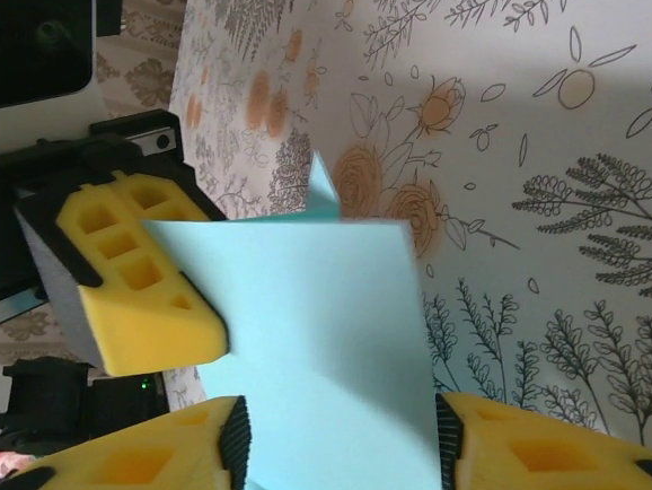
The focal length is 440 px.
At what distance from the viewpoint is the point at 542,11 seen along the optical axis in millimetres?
114

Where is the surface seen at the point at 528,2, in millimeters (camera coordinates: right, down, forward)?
(55, -66, 118)

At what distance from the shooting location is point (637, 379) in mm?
87

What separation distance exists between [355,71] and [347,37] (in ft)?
0.069

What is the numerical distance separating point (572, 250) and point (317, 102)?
154 millimetres

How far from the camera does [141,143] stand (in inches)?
7.00

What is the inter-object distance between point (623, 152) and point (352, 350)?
7.3cm

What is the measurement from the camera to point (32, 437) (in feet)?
1.337

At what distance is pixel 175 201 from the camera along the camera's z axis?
146 mm

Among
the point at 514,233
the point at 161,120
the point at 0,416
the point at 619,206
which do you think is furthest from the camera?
the point at 0,416

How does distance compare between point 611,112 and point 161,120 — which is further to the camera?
point 161,120

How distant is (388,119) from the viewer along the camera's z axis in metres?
0.169

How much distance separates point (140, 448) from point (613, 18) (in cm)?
13.0

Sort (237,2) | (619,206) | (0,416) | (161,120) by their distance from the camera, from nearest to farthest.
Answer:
(619,206) < (161,120) < (237,2) < (0,416)

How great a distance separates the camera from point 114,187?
0.141 metres

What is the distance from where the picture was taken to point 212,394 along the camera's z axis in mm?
151

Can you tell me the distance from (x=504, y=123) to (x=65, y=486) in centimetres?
12.5

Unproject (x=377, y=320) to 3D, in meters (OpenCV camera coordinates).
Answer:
(0.010, 0.014, 0.085)

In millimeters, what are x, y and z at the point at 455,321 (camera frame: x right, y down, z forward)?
(39, 23, 131)

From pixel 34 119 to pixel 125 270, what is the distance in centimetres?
6.6

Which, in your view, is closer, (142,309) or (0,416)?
(142,309)

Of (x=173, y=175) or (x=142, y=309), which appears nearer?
(x=142, y=309)

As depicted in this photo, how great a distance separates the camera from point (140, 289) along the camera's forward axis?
130 mm
